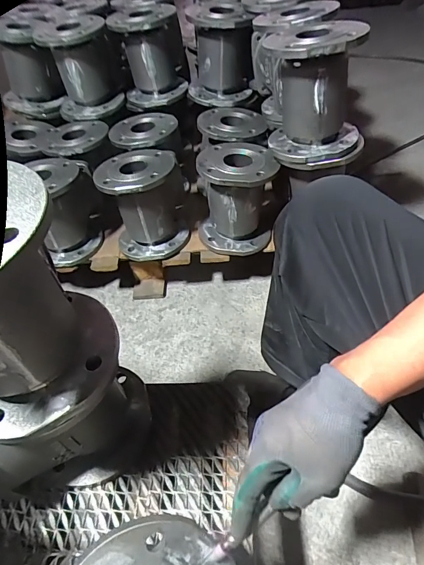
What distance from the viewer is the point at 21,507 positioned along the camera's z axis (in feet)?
1.675

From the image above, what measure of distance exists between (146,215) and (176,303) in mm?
259

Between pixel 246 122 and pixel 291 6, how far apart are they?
24.8cm

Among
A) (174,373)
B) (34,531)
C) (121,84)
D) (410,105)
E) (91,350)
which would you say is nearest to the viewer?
(91,350)

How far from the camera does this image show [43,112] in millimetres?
1041

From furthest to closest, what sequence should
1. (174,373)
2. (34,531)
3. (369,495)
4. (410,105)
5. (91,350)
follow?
(410,105), (174,373), (369,495), (34,531), (91,350)

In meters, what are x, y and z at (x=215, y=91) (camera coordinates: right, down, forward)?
(0.010, -0.495, 0.960)

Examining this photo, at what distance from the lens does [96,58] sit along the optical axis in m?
0.916

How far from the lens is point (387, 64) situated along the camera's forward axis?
5.199 ft

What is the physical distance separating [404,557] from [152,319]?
682 mm

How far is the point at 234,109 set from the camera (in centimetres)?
95.9

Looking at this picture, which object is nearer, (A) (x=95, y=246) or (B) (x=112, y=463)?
(B) (x=112, y=463)

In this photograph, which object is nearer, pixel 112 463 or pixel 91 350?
pixel 91 350

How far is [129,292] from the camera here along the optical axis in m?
1.025

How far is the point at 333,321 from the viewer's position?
46.0cm

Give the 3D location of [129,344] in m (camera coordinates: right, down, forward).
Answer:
(-0.203, 0.153, 0.913)

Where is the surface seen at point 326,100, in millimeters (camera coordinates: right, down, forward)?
(210, -334, 679)

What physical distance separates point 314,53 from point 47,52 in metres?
0.688

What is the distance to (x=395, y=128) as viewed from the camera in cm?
146.8

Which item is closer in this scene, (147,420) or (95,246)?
(147,420)

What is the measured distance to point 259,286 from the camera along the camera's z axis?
1.004 m

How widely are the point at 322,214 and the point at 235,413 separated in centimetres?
32.3

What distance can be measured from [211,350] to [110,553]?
1.819 ft
